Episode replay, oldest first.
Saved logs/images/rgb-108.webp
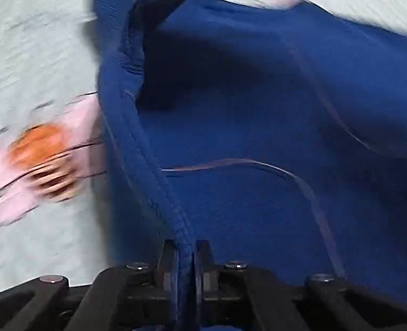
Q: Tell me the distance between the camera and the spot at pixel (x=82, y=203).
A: Its depth is about 23.0 centimeters.
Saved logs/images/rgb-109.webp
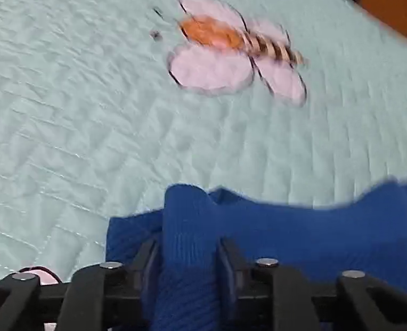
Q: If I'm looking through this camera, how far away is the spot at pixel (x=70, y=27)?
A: Approximately 37.9 centimeters.
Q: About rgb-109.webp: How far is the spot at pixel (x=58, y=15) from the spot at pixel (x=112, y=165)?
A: Close to 24.6 centimeters.
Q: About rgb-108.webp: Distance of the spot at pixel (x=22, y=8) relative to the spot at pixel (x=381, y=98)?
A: Somewhere around 38.3 centimeters.
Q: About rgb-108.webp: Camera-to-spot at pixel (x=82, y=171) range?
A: Around 24.6 centimeters.
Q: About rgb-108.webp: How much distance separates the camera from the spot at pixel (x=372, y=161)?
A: Roughly 27.4 centimeters from the viewpoint.
